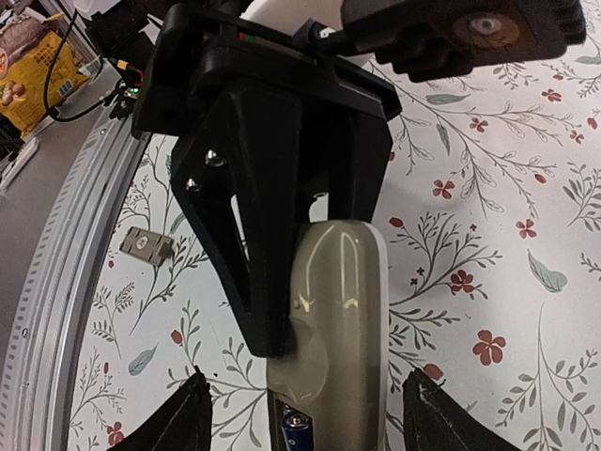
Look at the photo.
What's the sideways correction so the jaws line up with the blue battery? Roughly is fine.
3 mm left
